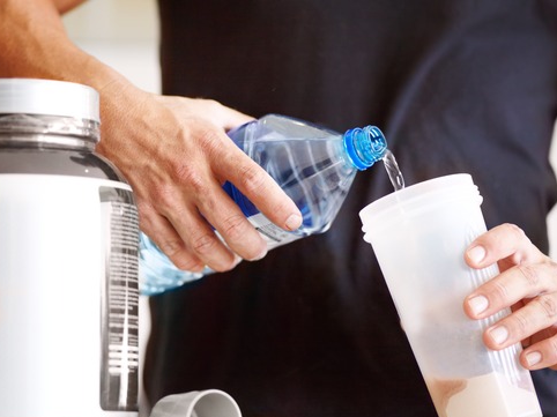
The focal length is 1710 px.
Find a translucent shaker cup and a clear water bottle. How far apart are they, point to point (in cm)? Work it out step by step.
Translucent shaker cup: at (438, 313), depth: about 127.1 cm
Clear water bottle: at (295, 172), depth: about 140.9 cm
Difference across the image: about 15.1 cm
Depth difference = 140.9 - 127.1 = 13.8 cm
Distance = sqrt(difference across the image^2 + depth difference^2) = sqrt(15.1^2 + 13.8^2) = 20.5 cm
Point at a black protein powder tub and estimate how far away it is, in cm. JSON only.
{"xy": [15, 280], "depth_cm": 105.1}
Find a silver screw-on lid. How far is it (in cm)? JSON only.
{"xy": [15, 98], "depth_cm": 108.8}
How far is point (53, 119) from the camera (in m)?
1.102
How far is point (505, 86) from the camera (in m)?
1.730
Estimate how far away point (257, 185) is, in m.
1.276
